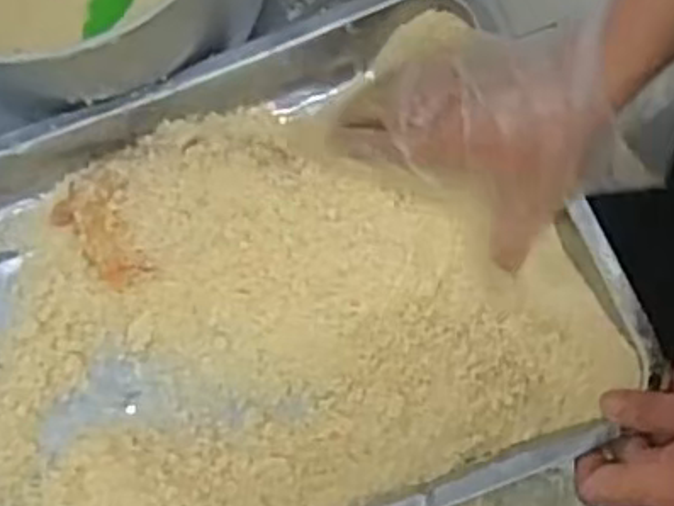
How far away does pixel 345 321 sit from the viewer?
1.796ft

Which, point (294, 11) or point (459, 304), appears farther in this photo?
point (294, 11)

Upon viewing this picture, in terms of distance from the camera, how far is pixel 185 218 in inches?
21.35

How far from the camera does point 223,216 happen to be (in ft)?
1.778

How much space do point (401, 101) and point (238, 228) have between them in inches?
4.58

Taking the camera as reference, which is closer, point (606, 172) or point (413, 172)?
point (606, 172)

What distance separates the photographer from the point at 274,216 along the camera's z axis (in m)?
0.540

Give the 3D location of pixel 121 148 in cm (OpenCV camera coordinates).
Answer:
(-12.4, -6.1, 56.9)

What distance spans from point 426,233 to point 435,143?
5.3cm

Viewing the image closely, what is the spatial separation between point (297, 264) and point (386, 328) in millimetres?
62

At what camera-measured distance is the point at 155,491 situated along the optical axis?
0.523m

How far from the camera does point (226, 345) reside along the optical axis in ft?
1.818

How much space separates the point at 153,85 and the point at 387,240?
0.517ft

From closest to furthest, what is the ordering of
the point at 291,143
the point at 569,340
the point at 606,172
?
the point at 606,172, the point at 569,340, the point at 291,143

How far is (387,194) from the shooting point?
20.79 inches

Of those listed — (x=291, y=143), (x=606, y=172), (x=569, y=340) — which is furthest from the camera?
(x=291, y=143)

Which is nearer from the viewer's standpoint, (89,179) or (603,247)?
(603,247)

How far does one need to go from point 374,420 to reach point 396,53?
0.718ft

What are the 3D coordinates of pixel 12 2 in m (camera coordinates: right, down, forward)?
(-0.193, -0.150, 0.592)

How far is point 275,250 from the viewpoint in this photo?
0.544 metres

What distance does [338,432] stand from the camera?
1.724 ft

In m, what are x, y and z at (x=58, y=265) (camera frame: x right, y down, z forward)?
(-0.156, 0.007, 0.563)

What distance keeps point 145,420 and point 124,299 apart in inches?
2.70
